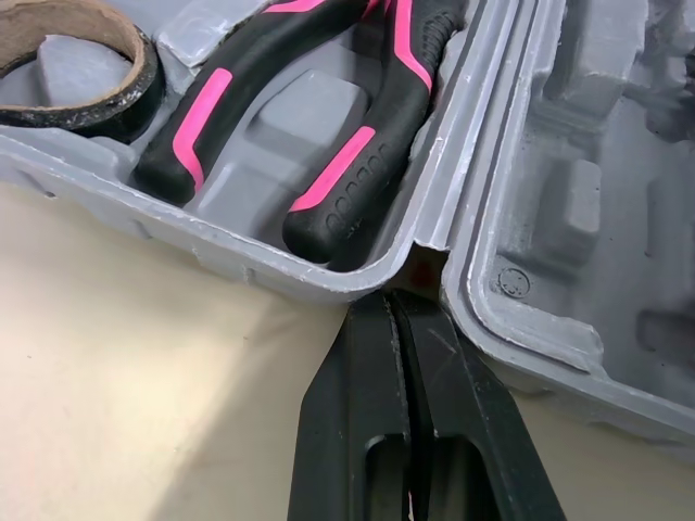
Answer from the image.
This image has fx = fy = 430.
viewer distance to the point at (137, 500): 8.0 cm.
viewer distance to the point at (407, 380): 6.5 cm.
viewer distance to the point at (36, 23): 9.8 cm.
